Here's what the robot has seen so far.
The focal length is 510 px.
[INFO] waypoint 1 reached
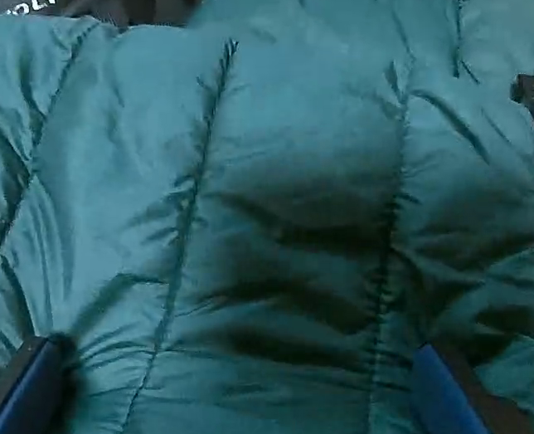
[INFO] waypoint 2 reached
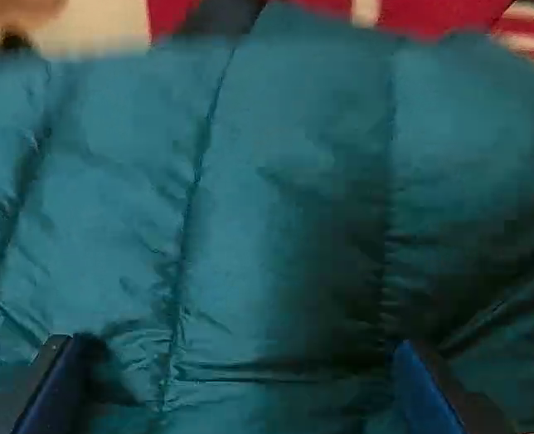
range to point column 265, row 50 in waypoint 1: 5.7 inches
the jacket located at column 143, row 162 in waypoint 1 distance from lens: 4.7 inches
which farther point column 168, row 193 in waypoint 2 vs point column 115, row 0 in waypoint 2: Point column 115, row 0 in waypoint 2
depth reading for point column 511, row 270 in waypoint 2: 4.7 inches
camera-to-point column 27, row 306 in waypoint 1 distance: 4.2 inches
